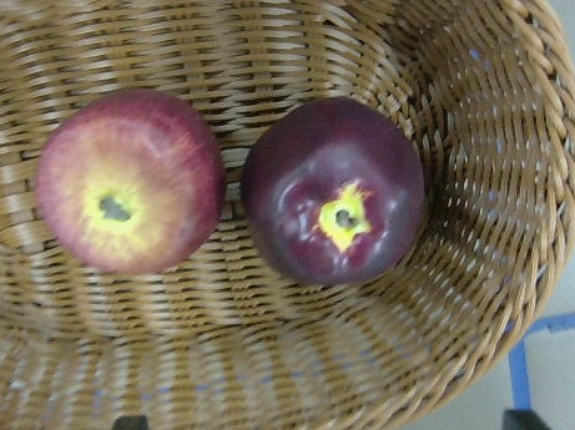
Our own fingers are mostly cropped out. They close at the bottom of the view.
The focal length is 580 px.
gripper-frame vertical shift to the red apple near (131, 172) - up: 68 mm
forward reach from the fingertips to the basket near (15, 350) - 133 mm
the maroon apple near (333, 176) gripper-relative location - right: 7 mm; up: 67 mm; forward: 54 mm
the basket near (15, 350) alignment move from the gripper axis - left: 147 mm; down: 26 mm
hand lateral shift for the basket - left: 147 mm
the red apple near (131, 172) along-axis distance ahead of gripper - 62 mm
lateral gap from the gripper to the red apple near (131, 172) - left: 67 mm
